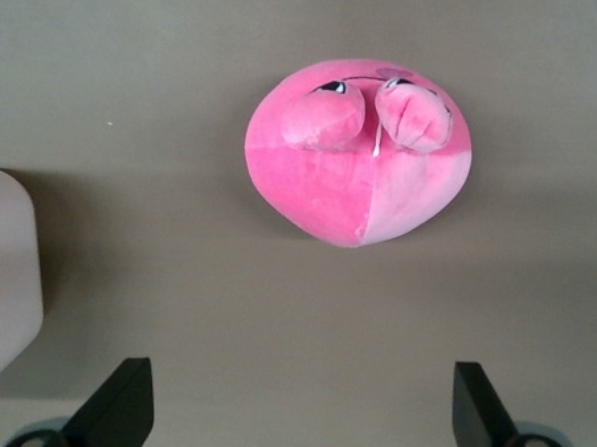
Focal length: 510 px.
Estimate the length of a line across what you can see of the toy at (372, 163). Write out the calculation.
Physical span ≈ 16.0 cm
Endpoints: (287, 78), (428, 218)
Span in the image = √((428 - 287)² + (218 - 78)²) = 199 px
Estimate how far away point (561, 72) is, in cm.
48.2
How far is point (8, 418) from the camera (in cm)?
56.8
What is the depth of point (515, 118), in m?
0.491
